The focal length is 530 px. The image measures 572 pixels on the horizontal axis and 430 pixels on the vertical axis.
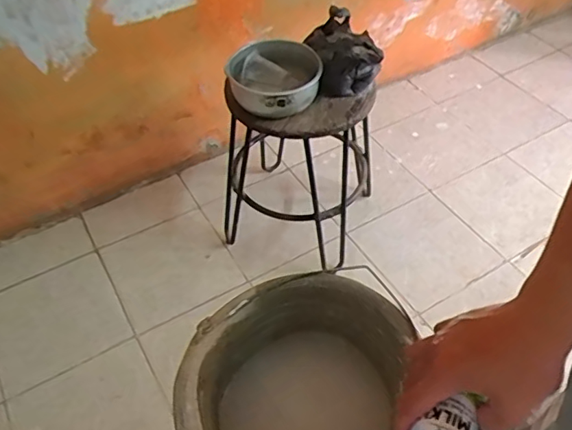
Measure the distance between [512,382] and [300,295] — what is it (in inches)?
10.14

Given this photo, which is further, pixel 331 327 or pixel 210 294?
pixel 210 294

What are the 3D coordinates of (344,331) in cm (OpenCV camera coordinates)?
(6.8, 13.4, 60.8)

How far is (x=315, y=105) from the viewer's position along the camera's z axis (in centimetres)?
111.7

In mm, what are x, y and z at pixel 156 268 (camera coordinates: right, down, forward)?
(-349, 146, 1424)

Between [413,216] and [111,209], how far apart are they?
89.5 cm

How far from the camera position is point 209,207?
1.600 m

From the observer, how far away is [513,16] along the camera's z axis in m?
2.152

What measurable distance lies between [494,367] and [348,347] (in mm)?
226

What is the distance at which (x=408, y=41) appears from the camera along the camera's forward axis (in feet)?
6.122

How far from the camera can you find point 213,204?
5.285 feet

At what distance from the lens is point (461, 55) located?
2100 mm

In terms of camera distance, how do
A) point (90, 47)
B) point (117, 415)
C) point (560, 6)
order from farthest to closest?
point (560, 6) > point (90, 47) > point (117, 415)

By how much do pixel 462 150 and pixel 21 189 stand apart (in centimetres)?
135.2

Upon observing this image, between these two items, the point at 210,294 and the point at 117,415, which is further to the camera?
the point at 210,294

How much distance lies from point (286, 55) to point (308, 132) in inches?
8.94

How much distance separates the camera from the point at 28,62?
1.237 metres

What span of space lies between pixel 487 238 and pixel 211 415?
3.722 ft

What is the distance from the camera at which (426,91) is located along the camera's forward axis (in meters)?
1.972

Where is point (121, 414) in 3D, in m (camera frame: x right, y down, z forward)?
(-0.359, 0.435, 1.150)

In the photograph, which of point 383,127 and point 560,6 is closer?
point 383,127

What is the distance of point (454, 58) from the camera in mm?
2079

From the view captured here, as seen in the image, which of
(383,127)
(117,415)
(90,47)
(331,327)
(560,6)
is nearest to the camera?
(331,327)
